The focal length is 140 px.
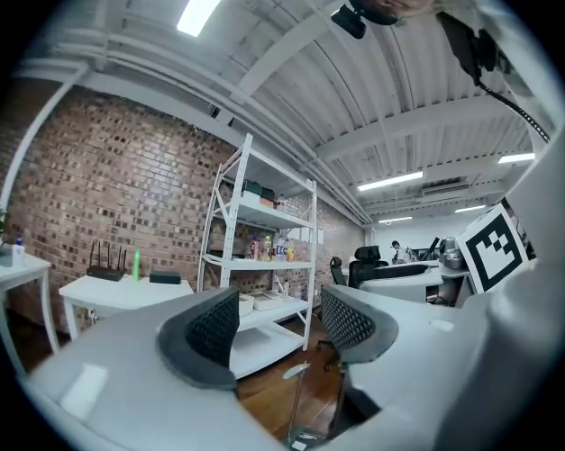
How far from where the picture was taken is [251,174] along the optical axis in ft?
4.176

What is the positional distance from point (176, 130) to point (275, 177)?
1.188 metres

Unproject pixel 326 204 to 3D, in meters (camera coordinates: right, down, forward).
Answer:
(1.071, -0.501, 3.177)

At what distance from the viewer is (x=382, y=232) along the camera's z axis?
482.6 cm

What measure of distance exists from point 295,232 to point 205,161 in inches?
63.66

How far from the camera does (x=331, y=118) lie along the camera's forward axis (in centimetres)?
157.0

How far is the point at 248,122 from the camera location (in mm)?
1360

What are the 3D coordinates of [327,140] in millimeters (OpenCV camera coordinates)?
(772, -1449, 2027)

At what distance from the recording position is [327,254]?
295.2cm

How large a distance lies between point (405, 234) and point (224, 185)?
19.910 feet

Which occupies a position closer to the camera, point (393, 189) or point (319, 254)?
point (319, 254)

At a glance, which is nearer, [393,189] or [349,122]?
[349,122]

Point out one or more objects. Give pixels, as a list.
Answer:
- dustpan (297,373)

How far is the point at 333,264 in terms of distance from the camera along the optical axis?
202.3 cm

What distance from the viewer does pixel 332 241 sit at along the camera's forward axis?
10.528ft

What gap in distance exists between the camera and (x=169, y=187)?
100.7cm

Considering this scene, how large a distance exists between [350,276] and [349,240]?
9.834ft

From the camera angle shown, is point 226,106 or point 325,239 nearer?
point 226,106
